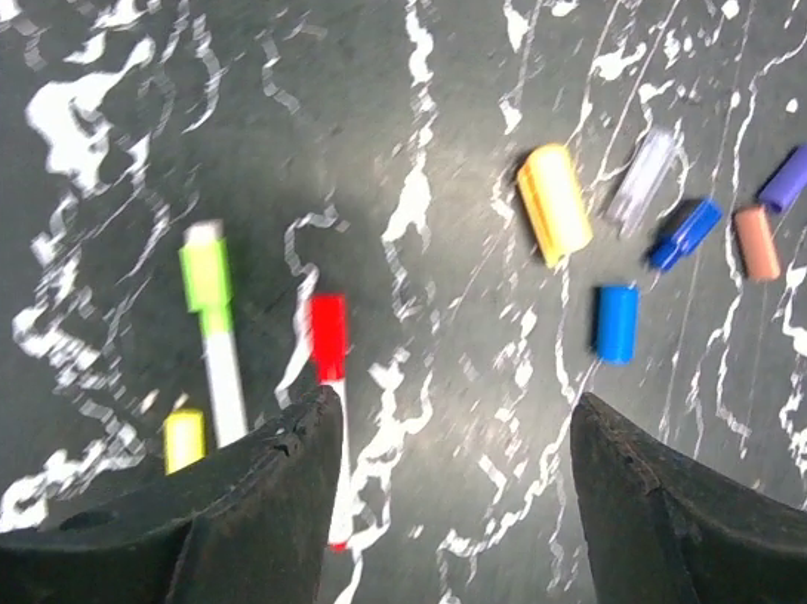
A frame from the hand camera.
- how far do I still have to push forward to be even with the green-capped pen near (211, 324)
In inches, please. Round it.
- about 3 inches
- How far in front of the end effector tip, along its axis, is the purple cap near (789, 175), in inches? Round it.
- about 5 inches
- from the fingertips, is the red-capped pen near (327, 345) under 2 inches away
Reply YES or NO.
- NO
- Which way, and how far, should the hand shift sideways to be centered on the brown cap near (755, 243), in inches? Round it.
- 5 inches right
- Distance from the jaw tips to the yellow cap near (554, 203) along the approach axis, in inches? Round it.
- about 4 inches
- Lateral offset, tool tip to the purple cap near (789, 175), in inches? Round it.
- 5 inches right
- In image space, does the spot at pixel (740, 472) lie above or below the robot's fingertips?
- below
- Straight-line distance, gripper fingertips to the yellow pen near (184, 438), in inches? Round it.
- about 6 inches
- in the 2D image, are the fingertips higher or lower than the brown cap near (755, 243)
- lower
